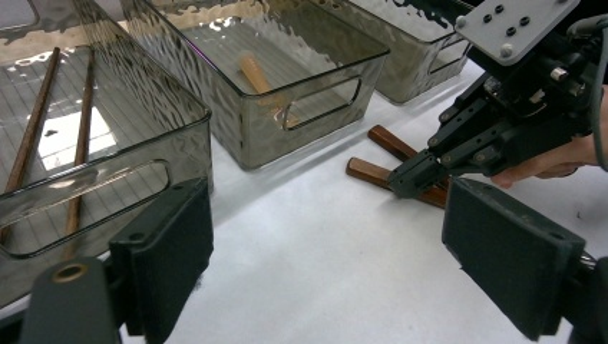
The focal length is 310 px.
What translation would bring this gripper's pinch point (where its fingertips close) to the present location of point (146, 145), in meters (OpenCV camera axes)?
(-0.092, -0.022, 0.050)

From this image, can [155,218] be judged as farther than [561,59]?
No

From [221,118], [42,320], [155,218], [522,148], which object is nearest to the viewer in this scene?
[42,320]

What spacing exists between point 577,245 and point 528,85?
16.6 centimetres

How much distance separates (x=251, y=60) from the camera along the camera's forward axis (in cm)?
33.8

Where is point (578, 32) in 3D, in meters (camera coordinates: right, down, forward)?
(0.141, -0.072, 0.159)

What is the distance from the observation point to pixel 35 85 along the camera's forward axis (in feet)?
0.948

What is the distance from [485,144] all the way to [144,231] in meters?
0.213

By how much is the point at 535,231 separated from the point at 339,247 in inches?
6.54

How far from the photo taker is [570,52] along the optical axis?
16.6 centimetres

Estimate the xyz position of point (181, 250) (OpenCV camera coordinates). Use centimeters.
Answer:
(-3.0, 1.9, 7.6)

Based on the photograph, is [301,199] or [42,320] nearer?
[42,320]

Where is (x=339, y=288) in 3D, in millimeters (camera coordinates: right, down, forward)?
(23, 77, 205)

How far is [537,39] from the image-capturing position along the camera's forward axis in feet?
0.528

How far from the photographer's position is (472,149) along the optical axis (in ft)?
0.699

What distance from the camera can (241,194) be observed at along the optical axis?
0.800 ft

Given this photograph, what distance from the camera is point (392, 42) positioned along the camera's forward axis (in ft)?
1.052

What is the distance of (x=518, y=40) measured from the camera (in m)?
0.166

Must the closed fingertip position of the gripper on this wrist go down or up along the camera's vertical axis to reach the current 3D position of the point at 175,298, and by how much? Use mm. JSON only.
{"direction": "down", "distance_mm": 23}

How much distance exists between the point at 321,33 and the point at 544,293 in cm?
32.0

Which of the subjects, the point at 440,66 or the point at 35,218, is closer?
the point at 35,218

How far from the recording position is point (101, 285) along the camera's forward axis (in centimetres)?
5.6

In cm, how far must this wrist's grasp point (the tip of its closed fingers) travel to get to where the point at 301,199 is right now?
13.6

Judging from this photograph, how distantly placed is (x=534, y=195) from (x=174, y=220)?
0.329m

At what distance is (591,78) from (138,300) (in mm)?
236

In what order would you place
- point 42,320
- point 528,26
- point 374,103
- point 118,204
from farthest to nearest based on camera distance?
point 374,103, point 118,204, point 528,26, point 42,320

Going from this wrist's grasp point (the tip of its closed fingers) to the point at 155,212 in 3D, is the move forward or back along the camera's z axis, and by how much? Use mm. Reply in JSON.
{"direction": "back", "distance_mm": 39}
